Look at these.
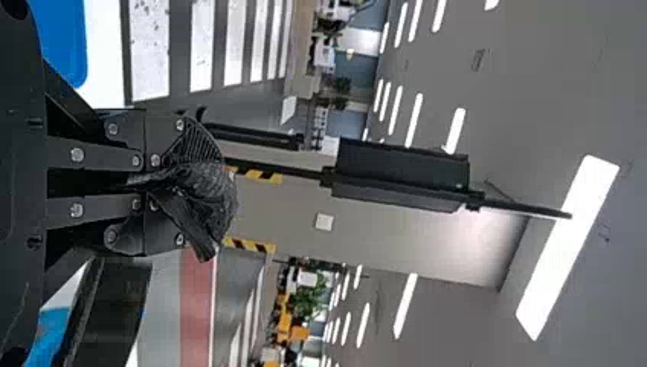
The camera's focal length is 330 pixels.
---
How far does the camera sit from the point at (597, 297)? approx. 1.76 metres
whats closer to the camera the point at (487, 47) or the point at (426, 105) the point at (487, 47)
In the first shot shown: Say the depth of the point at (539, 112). approx. 2.59 metres
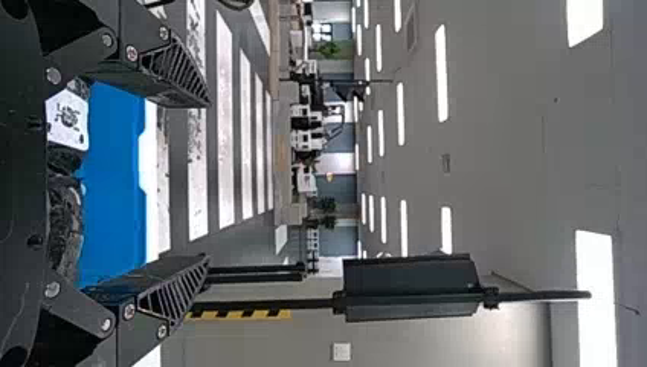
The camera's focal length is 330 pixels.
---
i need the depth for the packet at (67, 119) approx. 0.41 metres
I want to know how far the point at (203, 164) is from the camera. approx. 2.89 metres
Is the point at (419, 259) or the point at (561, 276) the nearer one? the point at (419, 259)
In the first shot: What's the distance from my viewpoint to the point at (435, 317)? approx. 3.87 metres
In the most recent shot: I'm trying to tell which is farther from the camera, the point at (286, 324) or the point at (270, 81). the point at (270, 81)
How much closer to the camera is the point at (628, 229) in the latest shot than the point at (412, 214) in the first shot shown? 0.79 metres
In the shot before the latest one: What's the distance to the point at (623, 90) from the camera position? approx. 1.84 metres
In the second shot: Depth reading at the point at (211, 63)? approx. 3.12 metres
